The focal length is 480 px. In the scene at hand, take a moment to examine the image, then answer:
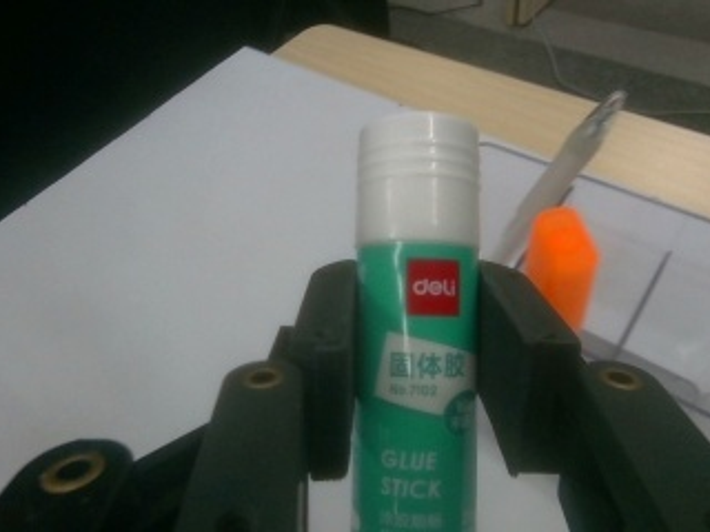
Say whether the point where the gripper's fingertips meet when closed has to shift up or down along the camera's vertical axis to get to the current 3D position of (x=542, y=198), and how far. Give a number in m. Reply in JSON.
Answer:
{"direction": "up", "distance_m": 0.033}

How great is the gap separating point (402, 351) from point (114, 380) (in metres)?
0.26

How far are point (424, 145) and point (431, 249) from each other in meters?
0.02

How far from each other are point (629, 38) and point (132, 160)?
1656mm

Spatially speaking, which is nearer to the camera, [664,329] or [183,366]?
[664,329]

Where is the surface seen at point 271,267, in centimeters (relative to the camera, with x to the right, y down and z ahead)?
(-5.3, 0.1, 31.4)

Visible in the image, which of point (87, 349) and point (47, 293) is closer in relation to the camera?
point (87, 349)

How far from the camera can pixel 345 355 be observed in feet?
0.21

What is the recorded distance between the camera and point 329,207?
33.6 centimetres

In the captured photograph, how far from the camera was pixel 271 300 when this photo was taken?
29.8 cm

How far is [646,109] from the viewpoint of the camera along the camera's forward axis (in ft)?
4.30

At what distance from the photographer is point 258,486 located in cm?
4.7

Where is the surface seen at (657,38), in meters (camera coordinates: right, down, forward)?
(0.957, -0.719, 1.478)

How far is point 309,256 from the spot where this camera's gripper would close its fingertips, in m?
0.21

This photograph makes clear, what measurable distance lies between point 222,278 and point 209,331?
38 mm

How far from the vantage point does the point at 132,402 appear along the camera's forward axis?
27.4cm

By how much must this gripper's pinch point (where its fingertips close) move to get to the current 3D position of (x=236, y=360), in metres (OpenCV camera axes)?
(-0.080, 0.047, 0.166)

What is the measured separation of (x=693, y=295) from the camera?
9.87 inches

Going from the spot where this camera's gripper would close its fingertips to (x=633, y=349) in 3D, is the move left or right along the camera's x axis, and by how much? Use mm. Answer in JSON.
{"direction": "right", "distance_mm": 129}

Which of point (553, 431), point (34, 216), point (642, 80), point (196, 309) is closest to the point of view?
point (553, 431)

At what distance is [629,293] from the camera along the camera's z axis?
0.846ft

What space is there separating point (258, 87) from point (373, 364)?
0.41 m

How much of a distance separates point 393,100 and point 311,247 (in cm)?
18.8

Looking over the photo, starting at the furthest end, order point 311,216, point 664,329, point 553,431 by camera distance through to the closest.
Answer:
point 311,216, point 664,329, point 553,431

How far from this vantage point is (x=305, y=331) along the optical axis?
2.71 inches

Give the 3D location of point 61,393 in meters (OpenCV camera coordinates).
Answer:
(-0.171, 0.074, 0.285)
